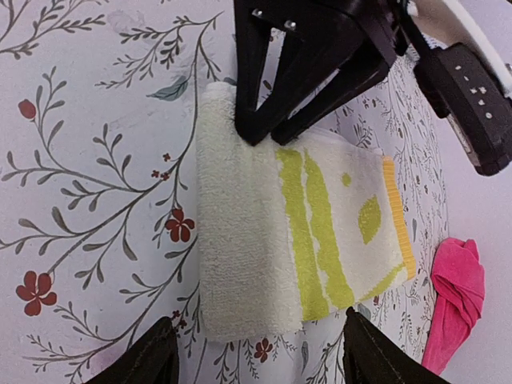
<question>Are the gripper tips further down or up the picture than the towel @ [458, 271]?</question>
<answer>down</answer>
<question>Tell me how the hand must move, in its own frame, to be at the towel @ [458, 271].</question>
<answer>29.5 cm right, then 15.5 cm down, then 17.0 cm forward</answer>
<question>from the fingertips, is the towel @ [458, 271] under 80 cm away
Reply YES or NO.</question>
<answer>YES</answer>
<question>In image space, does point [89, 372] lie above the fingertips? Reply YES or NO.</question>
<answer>NO</answer>
